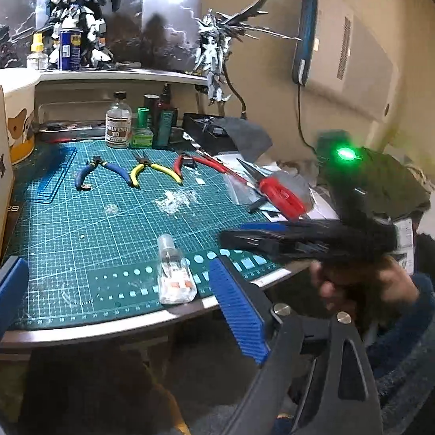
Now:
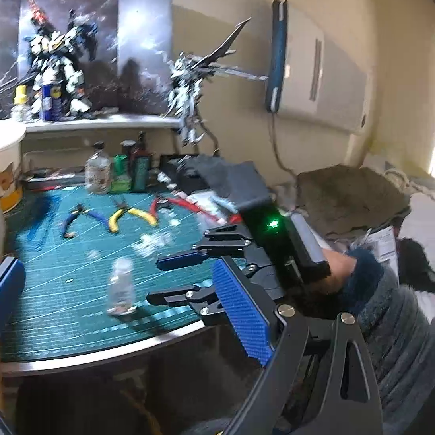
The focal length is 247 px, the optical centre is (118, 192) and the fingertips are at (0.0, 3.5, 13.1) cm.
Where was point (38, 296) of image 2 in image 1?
[46, 253]
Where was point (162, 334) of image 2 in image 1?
[185, 304]
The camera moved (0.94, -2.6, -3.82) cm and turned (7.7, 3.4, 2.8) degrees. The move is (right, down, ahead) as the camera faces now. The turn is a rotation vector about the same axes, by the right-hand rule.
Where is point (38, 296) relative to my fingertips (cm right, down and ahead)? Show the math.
In image 1: (46, 253)
Lens distortion: too large to triangulate
Depth ≈ 27.5 cm
Right of the camera ≈ -9.9 cm
Down from the camera ≈ 12.9 cm
Offset = (right, down, depth) - fingertips = (-9.9, 12.9, 27.5) - (0.0, 3.5, 13.1) = (-9.9, 9.4, 14.4) cm
Between the fingers? no
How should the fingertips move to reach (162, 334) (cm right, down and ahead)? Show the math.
In image 1: (185, 304)
Lens distortion: too large to triangulate
Depth ≈ 23.9 cm
Right of the camera ≈ 4.9 cm
Down from the camera ≈ 15.9 cm
Offset = (right, down, depth) - fingertips = (4.9, 15.9, 23.9) - (0.0, 3.5, 13.1) = (4.9, 12.4, 10.8) cm
Between the fingers? no
